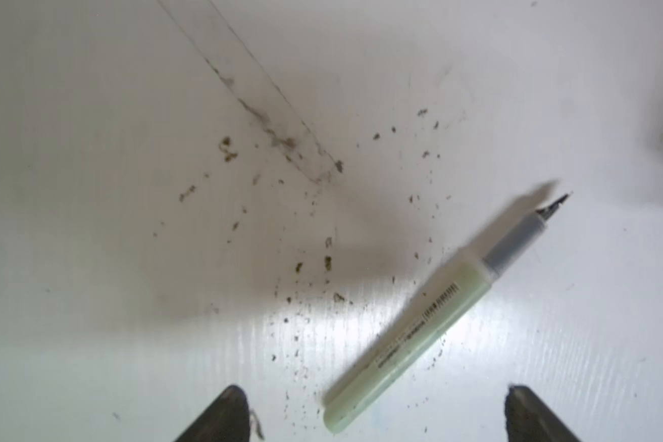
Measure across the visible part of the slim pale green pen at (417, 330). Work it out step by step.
Actual span ≈ 11.8 cm
Edges: (324, 420), (547, 206)
Span in pixels = √((547 - 324)² + (420 - 206)²) = 309 px
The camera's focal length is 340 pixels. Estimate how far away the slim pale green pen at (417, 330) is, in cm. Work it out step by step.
Distance = focal length · actual span / span in pixels = 340 · 11.8 / 309 = 13.0 cm
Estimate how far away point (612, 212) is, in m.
0.136
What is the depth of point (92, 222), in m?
0.107
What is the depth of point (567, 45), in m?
0.120
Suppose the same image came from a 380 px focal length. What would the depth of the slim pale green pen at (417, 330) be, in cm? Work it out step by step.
Distance = focal length · actual span / span in pixels = 380 · 11.8 / 309 = 14.5 cm
